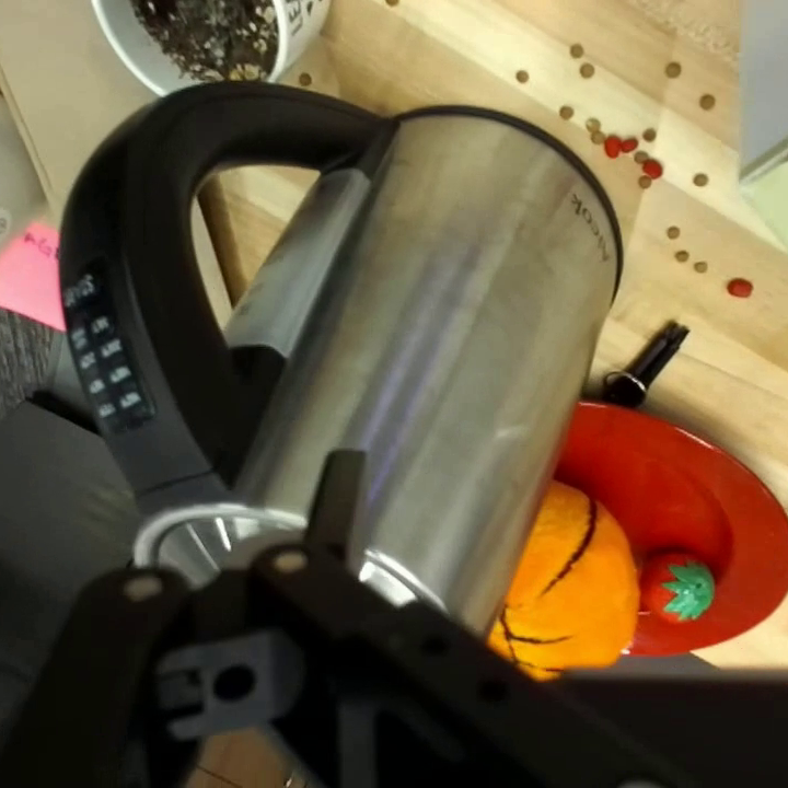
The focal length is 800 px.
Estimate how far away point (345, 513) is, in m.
0.128
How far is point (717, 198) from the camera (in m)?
0.354
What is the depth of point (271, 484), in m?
0.230
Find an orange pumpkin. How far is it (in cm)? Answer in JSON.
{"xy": [565, 627], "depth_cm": 44.8}
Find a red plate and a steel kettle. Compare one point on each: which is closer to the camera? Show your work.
Red plate: pixel (691, 505), depth ≈ 48.1 cm
Steel kettle: pixel (400, 351), depth ≈ 27.8 cm
Compare the depths: 27.8 < 48.1
Closer: steel kettle
